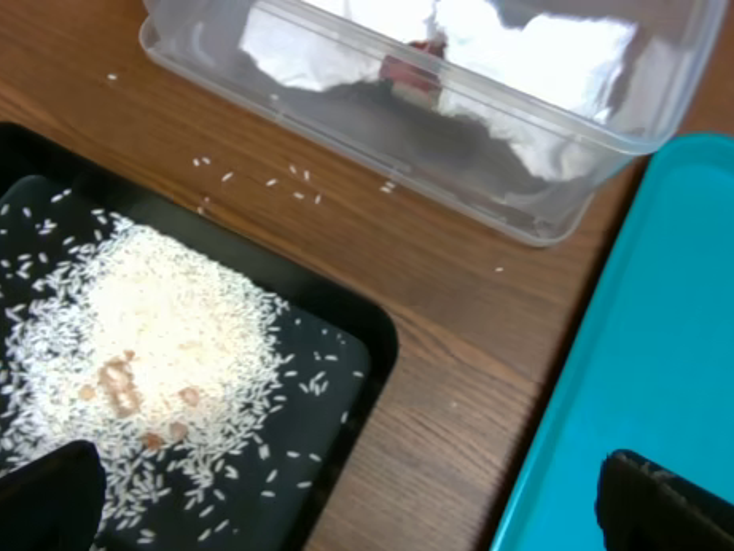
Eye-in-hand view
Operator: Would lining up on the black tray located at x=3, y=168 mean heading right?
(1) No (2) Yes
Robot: (1) No
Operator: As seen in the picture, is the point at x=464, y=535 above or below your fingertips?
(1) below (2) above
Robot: (1) below
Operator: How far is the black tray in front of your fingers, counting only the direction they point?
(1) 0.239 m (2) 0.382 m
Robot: (1) 0.239 m
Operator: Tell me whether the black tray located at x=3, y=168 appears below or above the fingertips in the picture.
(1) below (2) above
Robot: (2) above
